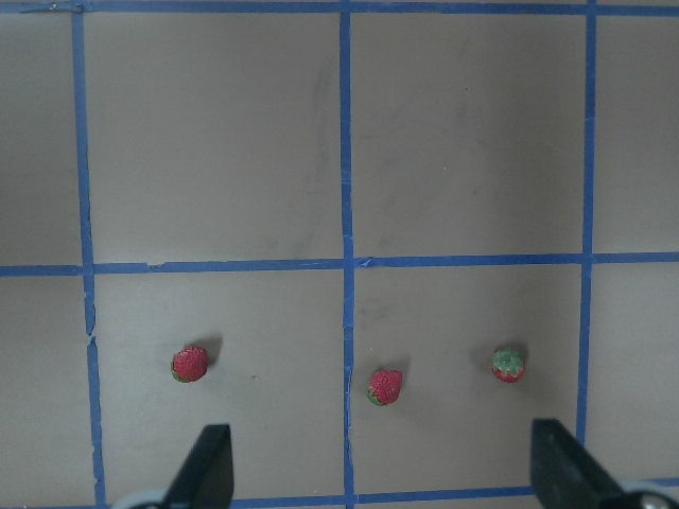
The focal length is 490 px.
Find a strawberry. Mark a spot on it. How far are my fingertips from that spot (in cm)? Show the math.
Where the fingertips would meet: pixel (378, 433), depth ~ 16.0 cm
Strawberry: pixel (189, 363), depth ~ 44.4 cm
Forward = object depth - fingertip depth = 44.4 - 16.0 = 28.4 cm
Right of the fingertips ~ -14.9 cm
Down from the fingertips ~ 3.9 cm
Distance = sqrt(forward**2 + right**2 + down**2) = sqrt(28.4**2 + (-14.9)**2 + 3.9**2) = 32.3 cm
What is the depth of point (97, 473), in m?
0.476
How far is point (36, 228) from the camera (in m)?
0.452
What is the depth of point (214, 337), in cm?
47.2
